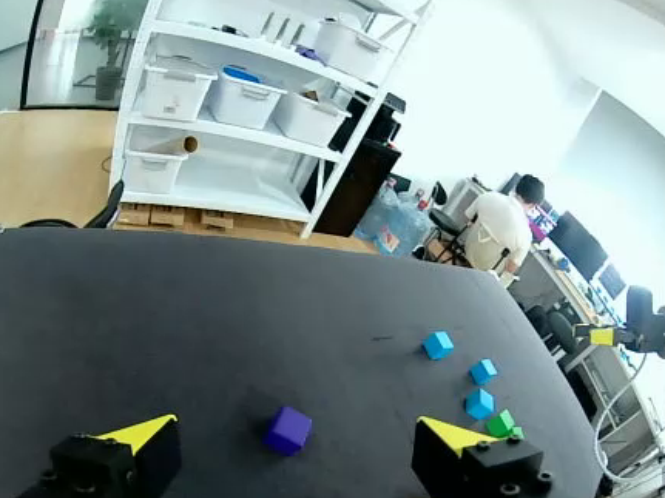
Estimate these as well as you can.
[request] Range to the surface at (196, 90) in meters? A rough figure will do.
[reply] 1.1 metres
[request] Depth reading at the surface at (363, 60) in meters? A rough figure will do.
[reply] 1.4 metres
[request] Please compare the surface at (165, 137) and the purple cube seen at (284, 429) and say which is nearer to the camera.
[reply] the purple cube seen at (284, 429)
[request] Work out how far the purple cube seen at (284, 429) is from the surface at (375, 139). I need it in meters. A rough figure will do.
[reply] 1.9 metres
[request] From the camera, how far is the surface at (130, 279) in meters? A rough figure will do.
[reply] 0.3 metres
